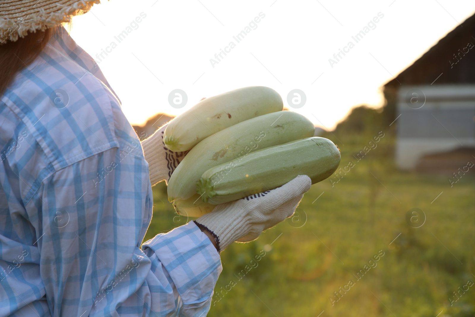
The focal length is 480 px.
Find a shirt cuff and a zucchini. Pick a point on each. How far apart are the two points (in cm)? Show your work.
Shirt cuff: pixel (188, 262), depth: about 61.1 cm
Zucchini: pixel (235, 146), depth: about 75.2 cm
Gap across the image: about 16.2 cm
Depth gap = 75.2 - 61.1 = 14.1 cm
Distance = sqrt(gap across the image^2 + depth gap^2) = sqrt(16.2^2 + 14.1^2) = 21.5 cm
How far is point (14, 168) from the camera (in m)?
0.54
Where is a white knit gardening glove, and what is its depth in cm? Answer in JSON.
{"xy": [253, 213], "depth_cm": 69.8}
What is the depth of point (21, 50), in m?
0.57
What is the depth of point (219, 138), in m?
0.76
